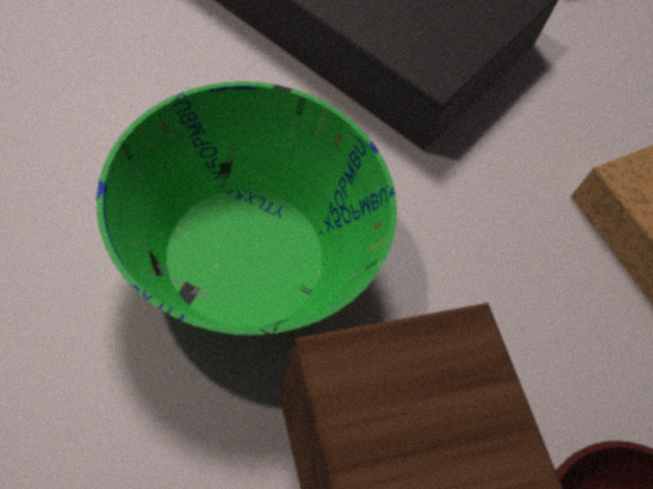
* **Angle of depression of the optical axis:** 59 deg
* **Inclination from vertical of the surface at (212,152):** 24 deg
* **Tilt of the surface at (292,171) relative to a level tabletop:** 66 deg
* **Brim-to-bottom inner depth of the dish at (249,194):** 1.7 in
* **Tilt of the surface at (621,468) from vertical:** 36 deg
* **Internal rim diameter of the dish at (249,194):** 3.9 in
